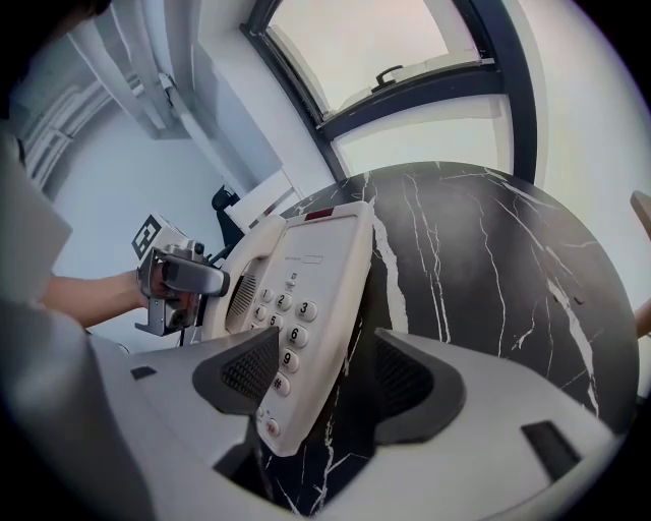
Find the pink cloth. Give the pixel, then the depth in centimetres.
I don't see any pink cloth in this image.
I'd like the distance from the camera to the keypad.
About 10.9 centimeters.
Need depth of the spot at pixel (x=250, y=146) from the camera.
Approximately 83.0 centimeters.
